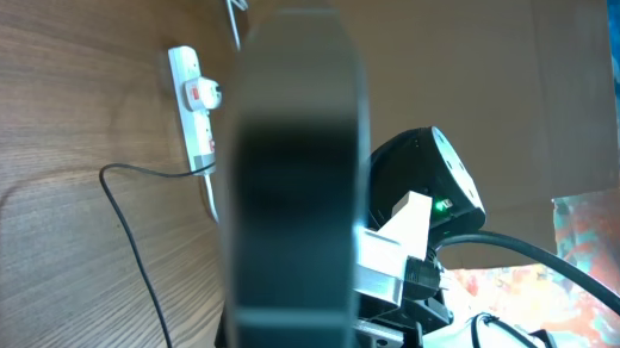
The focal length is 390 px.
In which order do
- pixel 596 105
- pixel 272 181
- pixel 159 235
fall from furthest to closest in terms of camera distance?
pixel 596 105 → pixel 159 235 → pixel 272 181

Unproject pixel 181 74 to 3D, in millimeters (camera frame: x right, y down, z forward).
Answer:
(-197, -152, 592)

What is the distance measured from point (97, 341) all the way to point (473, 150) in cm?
84.7

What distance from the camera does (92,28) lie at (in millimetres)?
445

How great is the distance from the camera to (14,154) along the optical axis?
1.088 ft

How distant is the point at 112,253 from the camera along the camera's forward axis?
1.389 feet

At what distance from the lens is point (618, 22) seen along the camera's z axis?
2177mm

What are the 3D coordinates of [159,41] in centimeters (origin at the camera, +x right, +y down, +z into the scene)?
(-22.5, -19.8, 57.4)

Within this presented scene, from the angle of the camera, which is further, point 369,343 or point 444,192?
point 444,192

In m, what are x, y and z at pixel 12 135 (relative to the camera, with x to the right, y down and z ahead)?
(-0.261, -0.034, 0.332)

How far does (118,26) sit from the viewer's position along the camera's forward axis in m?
0.490

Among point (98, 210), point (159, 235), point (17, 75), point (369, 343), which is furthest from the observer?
point (159, 235)

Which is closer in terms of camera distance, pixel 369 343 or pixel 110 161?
pixel 369 343

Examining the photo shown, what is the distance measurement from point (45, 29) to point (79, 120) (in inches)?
3.69

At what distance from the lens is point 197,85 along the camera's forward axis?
0.574 metres

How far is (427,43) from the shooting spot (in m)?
0.907

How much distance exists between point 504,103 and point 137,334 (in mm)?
873

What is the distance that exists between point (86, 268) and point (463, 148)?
82.1 cm

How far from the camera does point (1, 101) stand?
32.7 cm

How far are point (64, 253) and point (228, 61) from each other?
1.786ft

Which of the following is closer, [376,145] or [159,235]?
[159,235]

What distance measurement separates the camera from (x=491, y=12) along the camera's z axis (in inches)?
34.64

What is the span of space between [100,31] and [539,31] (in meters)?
0.879
